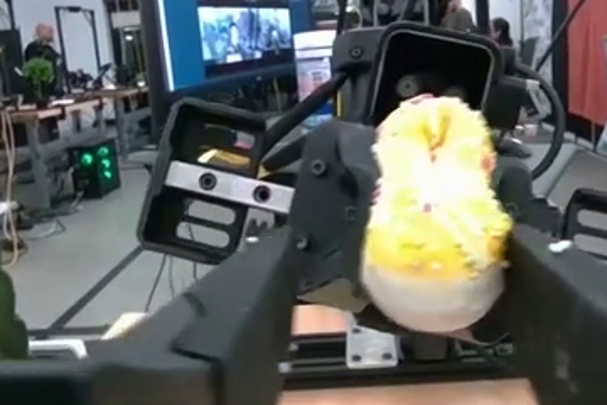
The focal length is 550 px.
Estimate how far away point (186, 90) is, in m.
1.048
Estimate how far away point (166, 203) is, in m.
0.203
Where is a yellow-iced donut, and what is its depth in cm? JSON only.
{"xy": [440, 223], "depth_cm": 9.6}
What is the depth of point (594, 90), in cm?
403.8
